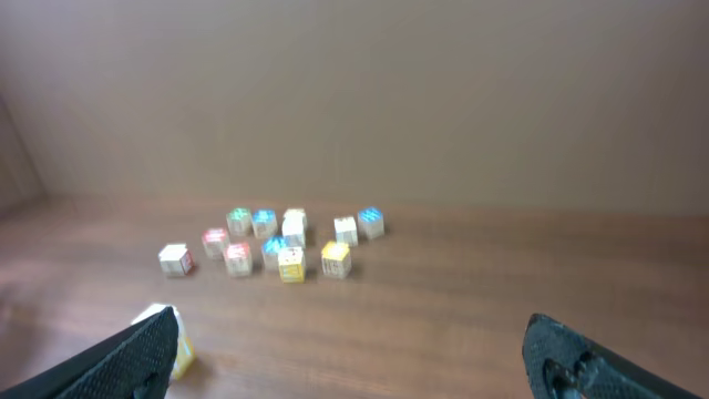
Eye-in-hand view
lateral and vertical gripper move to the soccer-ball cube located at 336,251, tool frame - 2.2 cm left, then 18.8 cm down
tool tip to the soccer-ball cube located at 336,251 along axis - 33.1 cm
